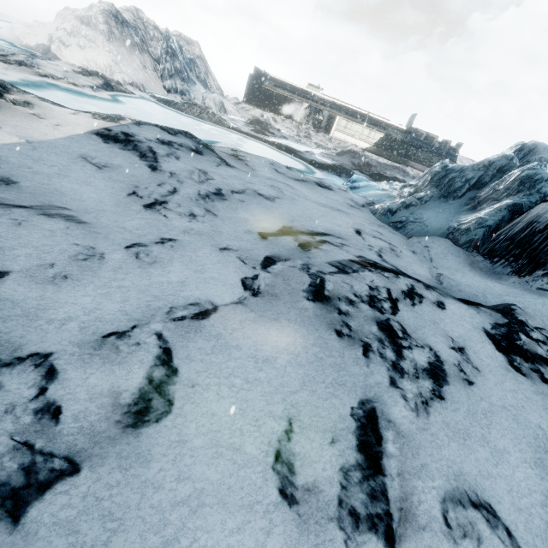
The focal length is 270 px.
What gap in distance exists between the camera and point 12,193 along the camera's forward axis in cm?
500

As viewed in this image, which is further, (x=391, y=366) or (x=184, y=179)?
(x=184, y=179)

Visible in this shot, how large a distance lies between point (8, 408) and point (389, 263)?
310 inches

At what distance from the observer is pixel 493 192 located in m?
10.9

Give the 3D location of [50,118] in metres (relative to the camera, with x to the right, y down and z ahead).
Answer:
(-6.82, -4.74, 8.35)

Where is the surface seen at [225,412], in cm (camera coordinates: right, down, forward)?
(-52, 148, 294)

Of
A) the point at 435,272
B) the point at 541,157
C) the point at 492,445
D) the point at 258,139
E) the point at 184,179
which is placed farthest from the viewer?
the point at 258,139

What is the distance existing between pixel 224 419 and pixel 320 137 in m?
41.0

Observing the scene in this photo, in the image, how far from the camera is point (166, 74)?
2788 centimetres

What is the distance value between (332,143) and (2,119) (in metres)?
38.0

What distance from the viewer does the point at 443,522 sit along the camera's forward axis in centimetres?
262

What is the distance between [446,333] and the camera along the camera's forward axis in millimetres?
5324

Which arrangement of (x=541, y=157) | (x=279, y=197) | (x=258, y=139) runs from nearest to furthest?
1. (x=279, y=197)
2. (x=541, y=157)
3. (x=258, y=139)

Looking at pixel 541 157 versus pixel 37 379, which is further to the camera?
pixel 541 157

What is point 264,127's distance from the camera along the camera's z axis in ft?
91.4

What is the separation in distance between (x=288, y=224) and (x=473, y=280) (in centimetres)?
592

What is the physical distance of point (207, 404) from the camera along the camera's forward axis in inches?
116

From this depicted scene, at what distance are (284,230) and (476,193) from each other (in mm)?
9639

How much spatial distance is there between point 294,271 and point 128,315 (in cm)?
311

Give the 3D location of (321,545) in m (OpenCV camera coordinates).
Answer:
(0.39, 2.26, 2.27)

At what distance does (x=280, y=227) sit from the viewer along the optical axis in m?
7.93

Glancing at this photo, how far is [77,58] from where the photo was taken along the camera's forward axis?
21.5 meters

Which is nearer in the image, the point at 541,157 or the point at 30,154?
the point at 30,154
